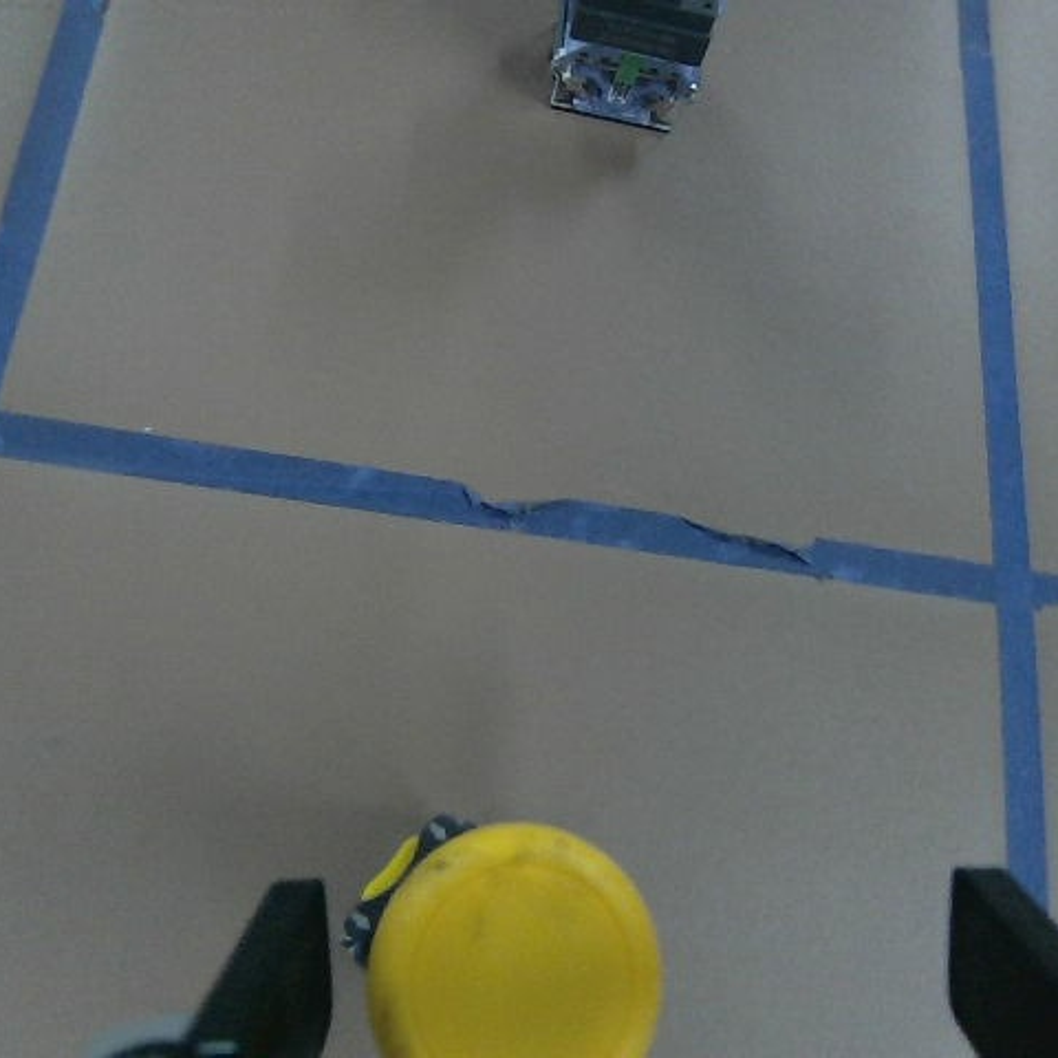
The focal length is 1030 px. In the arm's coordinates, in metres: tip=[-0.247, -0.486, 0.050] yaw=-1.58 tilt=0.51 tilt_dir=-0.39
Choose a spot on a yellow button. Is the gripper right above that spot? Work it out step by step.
Yellow button: at (514, 942)
Going straight down, the gripper lands at: (624, 898)
Error right in the image ~ -0.018 m
Error up in the image ~ -0.006 m
Image right, in the arm's axes = (cos(yaw), sin(yaw)) = (cos(-1.58), sin(-1.58)) = (-0.009, -1.000)
Image up, in the arm's axes = (-sin(yaw), cos(yaw)) = (1.000, -0.009)
Move = error right * image right + error up * image up = -0.018 * (-0.009, -1.000) + (-0.006) * (1.000, -0.009) = (-0.006, 0.018) m
Goal = tip + move = (-0.247, -0.486) + (-0.006, 0.018) = (-0.253, -0.468) m
Length of the move = sqrt((-0.006)**2 + 0.018**2) = 0.019 m
Lined up (within 0.02 m)? 0.019 < 0.02, so yes
